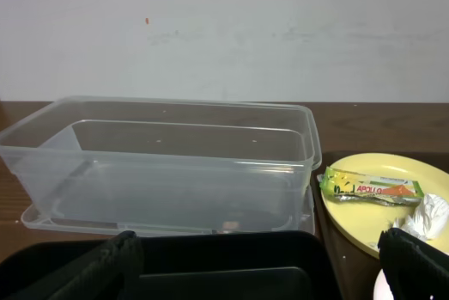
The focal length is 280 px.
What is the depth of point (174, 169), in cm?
25.8
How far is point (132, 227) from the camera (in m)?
0.304
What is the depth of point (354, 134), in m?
0.492
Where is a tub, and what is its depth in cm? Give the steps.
Position in the image: (161, 162)
Endpoints: (4, 162), (310, 172)
Size in pixels = sqrt((310 - 4)^2 + (172 - 162)^2) = 306 px
Physical size: about 29.5 cm
Distance = focal length * physical size / size in pixels = 280 * 29.5 / 306 = 27.0 cm
